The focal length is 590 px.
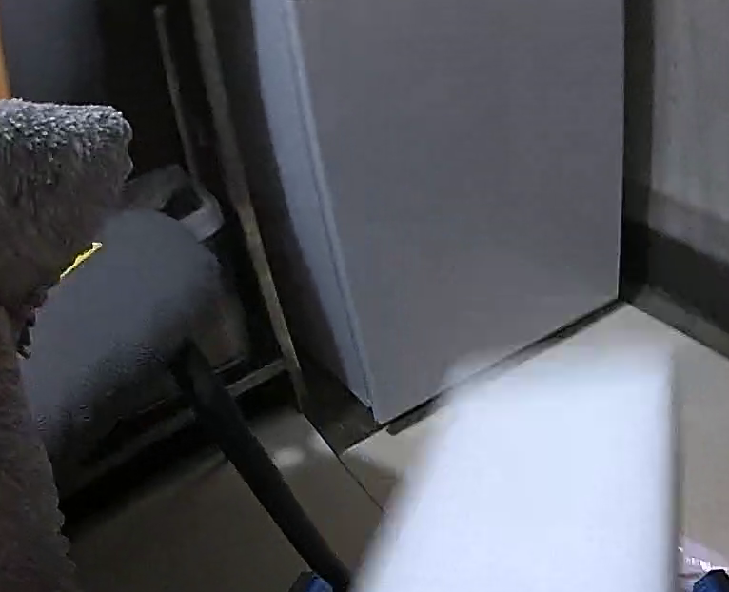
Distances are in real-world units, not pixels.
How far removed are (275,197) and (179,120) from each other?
1.133 feet

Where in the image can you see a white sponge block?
(532,534)

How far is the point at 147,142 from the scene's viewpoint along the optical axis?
40.13 inches

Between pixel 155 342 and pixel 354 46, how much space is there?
1.470ft

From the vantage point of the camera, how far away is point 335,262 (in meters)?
0.725

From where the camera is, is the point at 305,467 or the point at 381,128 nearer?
the point at 381,128

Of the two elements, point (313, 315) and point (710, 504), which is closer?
point (710, 504)

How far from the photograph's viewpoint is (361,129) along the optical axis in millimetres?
648

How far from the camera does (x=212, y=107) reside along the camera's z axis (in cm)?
71.0

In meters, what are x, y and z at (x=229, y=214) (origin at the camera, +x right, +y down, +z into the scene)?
(-0.191, -0.118, 0.809)

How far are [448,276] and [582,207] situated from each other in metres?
0.257

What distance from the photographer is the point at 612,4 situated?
72.9 cm

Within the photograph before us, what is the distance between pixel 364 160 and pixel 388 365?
0.940ft

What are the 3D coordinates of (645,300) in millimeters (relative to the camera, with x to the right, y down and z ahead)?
(511, -6, 995)

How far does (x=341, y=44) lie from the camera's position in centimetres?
59.6

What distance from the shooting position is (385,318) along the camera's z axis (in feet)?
2.511

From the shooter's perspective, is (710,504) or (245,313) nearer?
(710,504)

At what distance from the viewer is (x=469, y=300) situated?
0.825 metres
